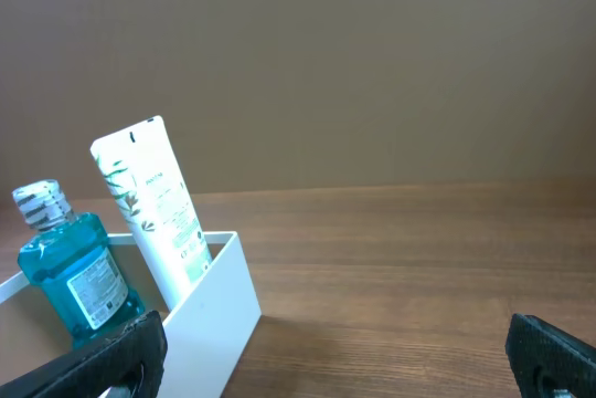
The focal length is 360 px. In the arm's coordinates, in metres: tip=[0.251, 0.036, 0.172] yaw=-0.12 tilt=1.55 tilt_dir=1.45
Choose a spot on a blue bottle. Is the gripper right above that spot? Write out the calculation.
Blue bottle: pixel (65, 260)
Where the gripper would land: below the picture
Offset right in the picture ≈ -0.247 m
Offset up in the picture ≈ 0.175 m
Picture right, in the arm's axes = (cos(yaw), sin(yaw)) = (cos(-0.12), sin(-0.12)) = (0.993, -0.120)
Picture up, in the arm's axes = (-sin(yaw), cos(yaw)) = (0.120, 0.993)
Move = offset right × picture right + offset up × picture up = -0.247 × (0.993, -0.120) + 0.175 × (0.120, 0.993) = (-0.224, 0.203) m
Goal = tip + move = (0.251, 0.036) + (-0.224, 0.203) = (0.027, 0.239) m
Distance to move = √((-0.224)² + 0.203²) = 0.302 m
Lined up (within 0.02 m)? 0.302 ≥ 0.02, so no
